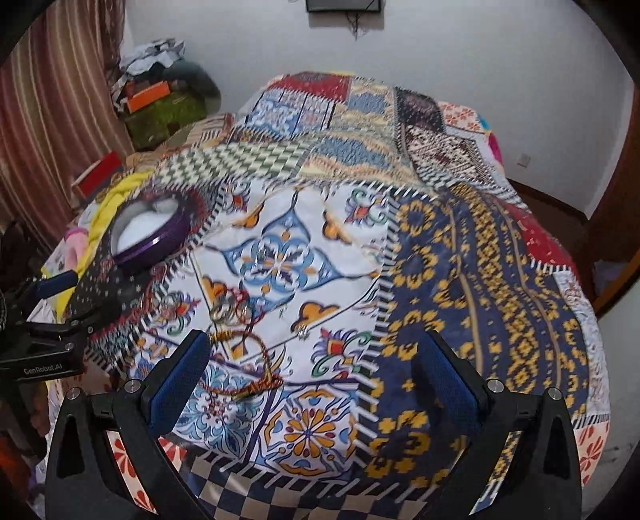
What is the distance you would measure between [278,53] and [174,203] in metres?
1.473

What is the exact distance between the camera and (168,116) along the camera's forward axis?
1.162 metres

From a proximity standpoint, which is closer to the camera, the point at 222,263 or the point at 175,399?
the point at 175,399

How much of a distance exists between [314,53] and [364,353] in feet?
5.153

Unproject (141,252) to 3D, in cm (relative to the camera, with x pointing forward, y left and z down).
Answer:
(21.1, 17.7, -1.3)

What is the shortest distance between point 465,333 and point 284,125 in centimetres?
60.2

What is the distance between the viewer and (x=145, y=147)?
1.336m

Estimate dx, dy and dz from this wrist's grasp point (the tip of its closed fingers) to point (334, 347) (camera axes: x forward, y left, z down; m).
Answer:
(0.044, -0.015, 0.024)

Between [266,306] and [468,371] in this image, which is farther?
[266,306]

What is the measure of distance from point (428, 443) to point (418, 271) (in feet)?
0.428

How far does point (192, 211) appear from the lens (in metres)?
0.287

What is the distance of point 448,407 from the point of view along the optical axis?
7.4 centimetres

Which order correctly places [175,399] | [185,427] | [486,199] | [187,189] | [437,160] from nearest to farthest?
1. [175,399]
2. [185,427]
3. [486,199]
4. [187,189]
5. [437,160]

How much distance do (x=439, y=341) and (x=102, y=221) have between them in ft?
2.007

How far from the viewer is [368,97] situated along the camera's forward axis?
59.2 cm

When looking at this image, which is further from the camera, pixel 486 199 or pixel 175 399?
pixel 486 199

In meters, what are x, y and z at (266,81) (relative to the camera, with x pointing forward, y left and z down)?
(1.258, 0.293, -1.187)

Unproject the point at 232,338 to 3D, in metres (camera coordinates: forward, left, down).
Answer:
(0.180, 0.062, 0.057)

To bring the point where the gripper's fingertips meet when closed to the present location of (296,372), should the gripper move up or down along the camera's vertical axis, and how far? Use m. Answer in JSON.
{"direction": "down", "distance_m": 0.040}

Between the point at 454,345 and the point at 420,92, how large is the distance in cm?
151.6

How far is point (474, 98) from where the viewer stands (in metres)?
0.950

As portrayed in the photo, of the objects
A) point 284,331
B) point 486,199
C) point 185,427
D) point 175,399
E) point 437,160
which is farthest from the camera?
point 437,160

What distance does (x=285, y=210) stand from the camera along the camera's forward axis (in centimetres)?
24.7

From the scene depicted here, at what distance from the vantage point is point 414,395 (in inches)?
4.34

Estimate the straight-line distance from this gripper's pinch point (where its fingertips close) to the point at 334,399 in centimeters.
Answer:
4.6

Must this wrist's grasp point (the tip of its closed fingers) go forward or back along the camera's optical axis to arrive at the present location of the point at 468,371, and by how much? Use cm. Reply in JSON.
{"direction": "back", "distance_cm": 5.6}

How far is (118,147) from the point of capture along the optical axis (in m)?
1.213
